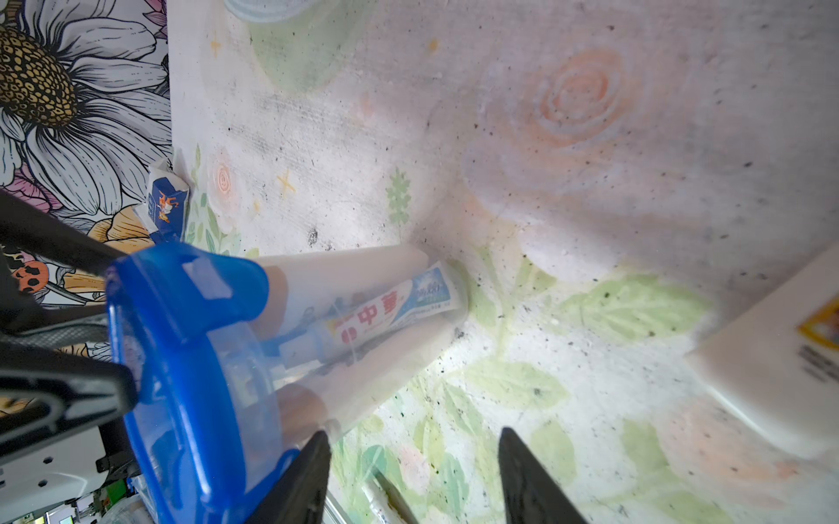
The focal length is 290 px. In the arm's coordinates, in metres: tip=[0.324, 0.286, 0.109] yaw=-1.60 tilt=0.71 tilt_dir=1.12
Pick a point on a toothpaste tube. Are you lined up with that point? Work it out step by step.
Toothpaste tube: pixel (421, 297)
Going straight down, the gripper lands at: (516, 342)
Error right in the image ≈ -0.041 m
Error up in the image ≈ 0.025 m
Image right, in the arm's axes = (cos(yaw), sin(yaw)) = (cos(-1.60), sin(-1.60)) = (-0.029, -1.000)
Image up, in the arm's axes = (-sin(yaw), cos(yaw)) = (1.000, -0.029)
Move = error right · image right + error up · image up = -0.041 · (-0.029, -1.000) + 0.025 · (1.000, -0.029) = (0.026, 0.040) m
New position = tip + move = (0.324, 0.286) + (0.026, 0.040) = (0.350, 0.326) m
Distance to move = √(0.026² + 0.040²) = 0.048 m
Lined up (within 0.02 m)? 0.048 ≥ 0.02, so no
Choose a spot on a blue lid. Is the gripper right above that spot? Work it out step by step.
Blue lid: pixel (185, 297)
Going straight down, the gripper lands at: (516, 342)
Error right in the image ≈ -0.039 m
Error up in the image ≈ 0.048 m
Image right, in the arm's axes = (cos(yaw), sin(yaw)) = (cos(-1.60), sin(-1.60)) = (-0.029, -1.000)
Image up, in the arm's axes = (-sin(yaw), cos(yaw)) = (1.000, -0.029)
Move = error right · image right + error up · image up = -0.039 · (-0.029, -1.000) + 0.048 · (1.000, -0.029) = (0.049, 0.038) m
New position = tip + move = (0.324, 0.286) + (0.049, 0.038) = (0.373, 0.324) m
Distance to move = √(0.049² + 0.038²) = 0.062 m
Lined up (within 0.02 m)? 0.062 ≥ 0.02, so no
